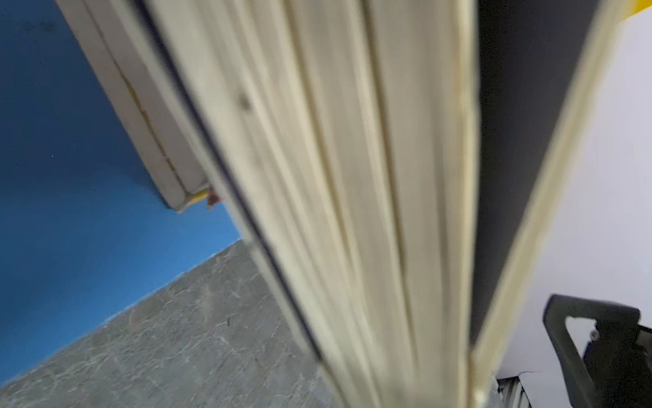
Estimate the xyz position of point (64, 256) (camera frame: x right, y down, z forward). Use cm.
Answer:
(-7.7, 1.4, 14.5)

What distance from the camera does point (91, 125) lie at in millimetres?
161

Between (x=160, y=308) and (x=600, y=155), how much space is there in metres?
0.558

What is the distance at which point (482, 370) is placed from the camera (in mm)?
62

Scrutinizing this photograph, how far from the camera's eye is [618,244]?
541mm

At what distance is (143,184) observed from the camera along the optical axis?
168mm

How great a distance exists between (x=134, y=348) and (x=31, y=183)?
175 mm

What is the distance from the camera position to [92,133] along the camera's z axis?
16.1 cm

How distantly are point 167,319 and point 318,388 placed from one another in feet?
0.474

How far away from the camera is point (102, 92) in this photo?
16.8cm

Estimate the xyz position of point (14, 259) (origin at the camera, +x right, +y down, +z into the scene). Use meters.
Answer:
(-0.084, 0.013, 0.136)

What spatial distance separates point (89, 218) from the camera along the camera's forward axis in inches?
5.99

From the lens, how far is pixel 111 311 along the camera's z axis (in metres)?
0.149

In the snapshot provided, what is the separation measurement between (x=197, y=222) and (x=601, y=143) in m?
0.563

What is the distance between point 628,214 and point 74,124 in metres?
0.637

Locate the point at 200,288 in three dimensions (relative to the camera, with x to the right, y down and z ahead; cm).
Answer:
(-8.8, 5.6, 33.3)

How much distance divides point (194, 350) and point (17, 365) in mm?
195

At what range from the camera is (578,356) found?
0.207 meters
